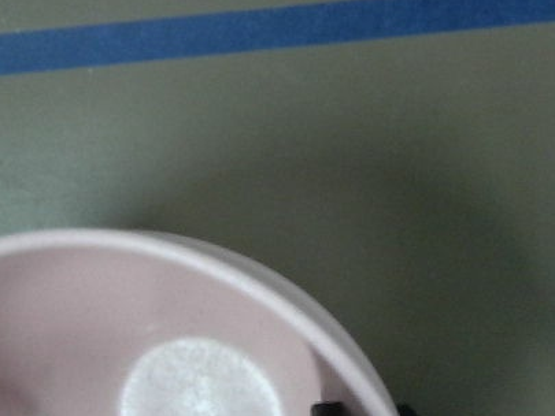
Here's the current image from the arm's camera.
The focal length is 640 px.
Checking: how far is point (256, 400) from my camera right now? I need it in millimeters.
167
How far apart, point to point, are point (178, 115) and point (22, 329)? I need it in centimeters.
6.5
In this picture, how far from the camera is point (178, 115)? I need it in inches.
6.7
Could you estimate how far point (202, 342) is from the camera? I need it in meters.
0.165
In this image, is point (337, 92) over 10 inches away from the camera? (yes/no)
No.
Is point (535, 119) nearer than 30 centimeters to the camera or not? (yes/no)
Yes.
